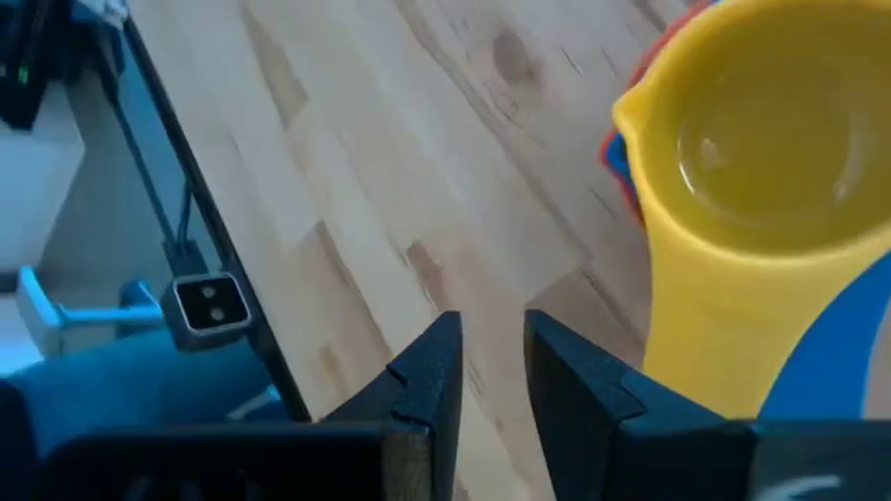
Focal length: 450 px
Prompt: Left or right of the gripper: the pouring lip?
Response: right

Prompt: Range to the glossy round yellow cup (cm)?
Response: 13.7

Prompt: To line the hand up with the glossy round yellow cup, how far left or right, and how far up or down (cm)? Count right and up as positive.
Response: 8.1, 4.6

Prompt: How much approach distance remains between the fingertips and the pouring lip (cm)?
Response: 4.0

